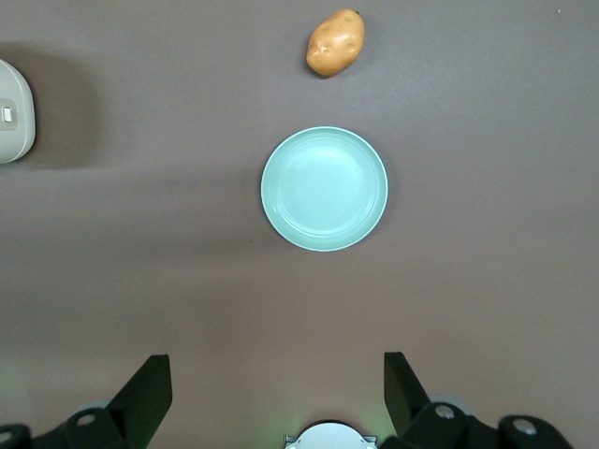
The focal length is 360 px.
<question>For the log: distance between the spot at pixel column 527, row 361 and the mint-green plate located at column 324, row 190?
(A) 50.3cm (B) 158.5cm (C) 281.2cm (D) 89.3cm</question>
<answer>A</answer>
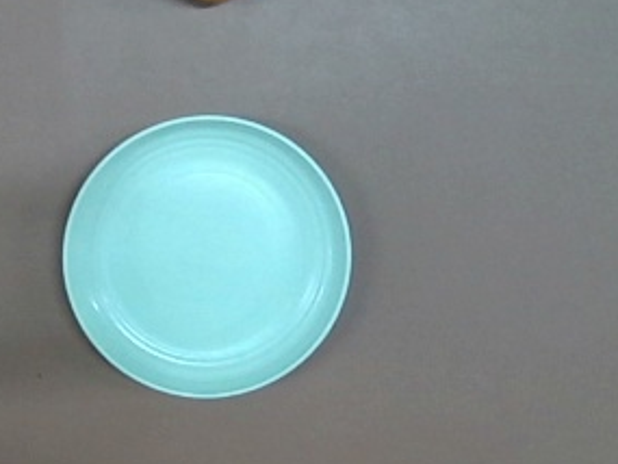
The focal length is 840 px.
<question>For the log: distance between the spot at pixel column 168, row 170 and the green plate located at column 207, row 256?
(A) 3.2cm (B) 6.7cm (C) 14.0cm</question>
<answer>B</answer>
